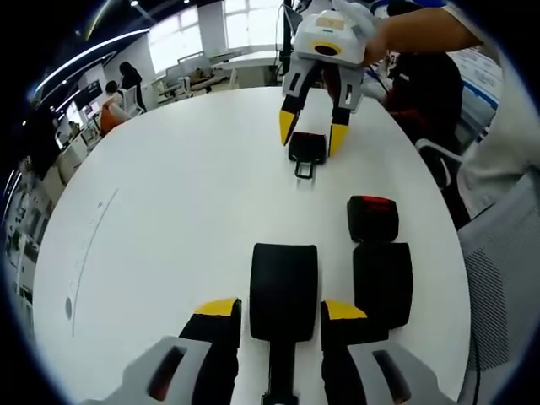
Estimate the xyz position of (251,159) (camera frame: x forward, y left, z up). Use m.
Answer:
(0.240, 0.035, 0.078)

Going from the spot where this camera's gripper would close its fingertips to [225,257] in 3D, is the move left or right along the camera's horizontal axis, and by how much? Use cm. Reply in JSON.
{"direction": "left", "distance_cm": 5.2}

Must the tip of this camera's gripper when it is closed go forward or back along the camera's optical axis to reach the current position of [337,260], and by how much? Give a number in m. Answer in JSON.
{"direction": "forward", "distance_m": 0.041}

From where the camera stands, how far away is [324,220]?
18.1cm

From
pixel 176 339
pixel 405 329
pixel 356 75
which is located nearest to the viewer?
pixel 176 339

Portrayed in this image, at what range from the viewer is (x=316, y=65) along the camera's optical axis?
167 millimetres

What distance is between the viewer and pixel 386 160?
9.50 inches

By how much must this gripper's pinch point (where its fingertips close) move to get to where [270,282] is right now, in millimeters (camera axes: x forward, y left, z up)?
(9, 8, 9)

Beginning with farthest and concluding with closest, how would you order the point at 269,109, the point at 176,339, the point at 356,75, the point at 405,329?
the point at 269,109, the point at 356,75, the point at 405,329, the point at 176,339

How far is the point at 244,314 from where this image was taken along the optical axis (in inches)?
5.26

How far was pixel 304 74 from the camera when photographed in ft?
0.577

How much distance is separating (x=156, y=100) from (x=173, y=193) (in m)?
4.341

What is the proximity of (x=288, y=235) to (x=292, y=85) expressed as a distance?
0.189 metres

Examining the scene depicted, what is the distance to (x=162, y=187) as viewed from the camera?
0.217 meters

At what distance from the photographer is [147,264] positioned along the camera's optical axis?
149mm

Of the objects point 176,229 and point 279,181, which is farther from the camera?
point 279,181

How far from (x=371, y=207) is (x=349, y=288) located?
3.02 inches

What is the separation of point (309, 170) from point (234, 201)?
0.100 meters

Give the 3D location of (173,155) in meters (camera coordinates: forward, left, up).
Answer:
(0.263, 0.181, 0.103)

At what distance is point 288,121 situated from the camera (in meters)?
0.213

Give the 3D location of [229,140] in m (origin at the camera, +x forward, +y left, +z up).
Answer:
(0.274, 0.080, 0.124)

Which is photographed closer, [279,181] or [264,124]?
[279,181]

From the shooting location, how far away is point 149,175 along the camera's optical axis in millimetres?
237

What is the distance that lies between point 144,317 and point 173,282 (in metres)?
0.052

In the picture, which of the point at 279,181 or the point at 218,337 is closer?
the point at 218,337

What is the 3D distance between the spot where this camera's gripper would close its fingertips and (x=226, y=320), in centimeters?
4.7

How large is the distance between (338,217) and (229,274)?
0.124 meters
